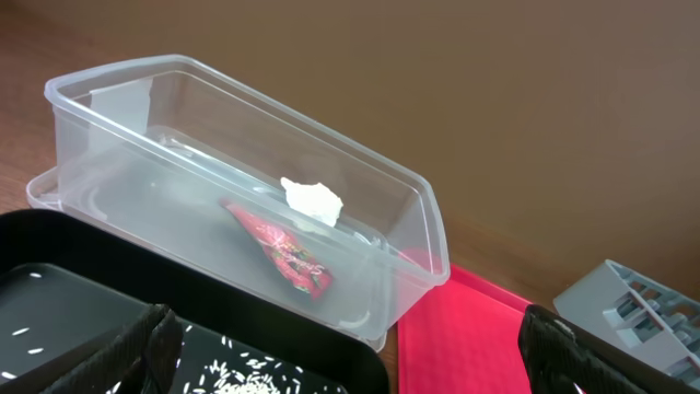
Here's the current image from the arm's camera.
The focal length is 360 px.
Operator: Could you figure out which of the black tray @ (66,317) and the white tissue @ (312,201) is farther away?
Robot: white tissue
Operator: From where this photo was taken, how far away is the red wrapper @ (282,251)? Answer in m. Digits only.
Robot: 0.274
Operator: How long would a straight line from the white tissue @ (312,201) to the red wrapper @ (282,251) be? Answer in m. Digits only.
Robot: 0.109
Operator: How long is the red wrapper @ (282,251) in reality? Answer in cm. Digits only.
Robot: 9.8
